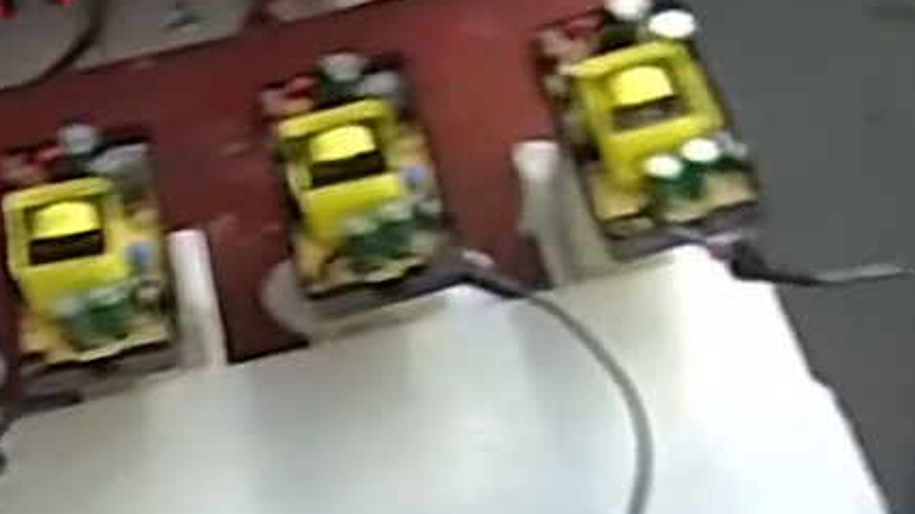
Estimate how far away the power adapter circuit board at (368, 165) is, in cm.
42.8
